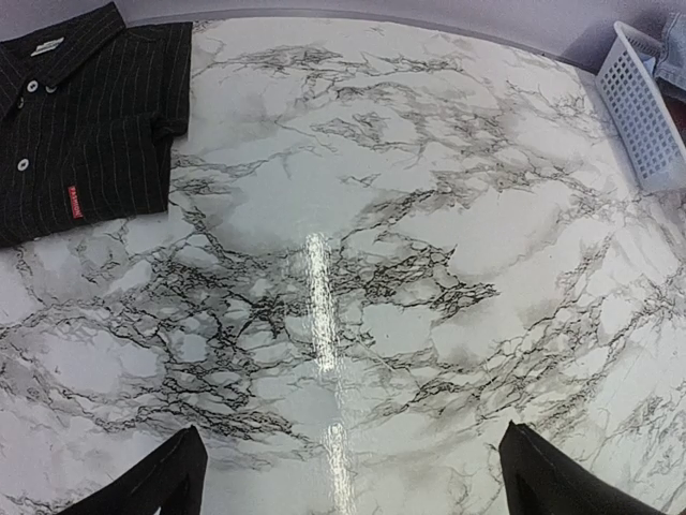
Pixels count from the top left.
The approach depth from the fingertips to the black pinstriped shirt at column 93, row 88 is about 0.222 m.
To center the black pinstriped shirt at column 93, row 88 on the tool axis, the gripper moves 0.231 m to the left and 0.130 m up.
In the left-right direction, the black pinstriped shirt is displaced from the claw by 0.231 m to the left.
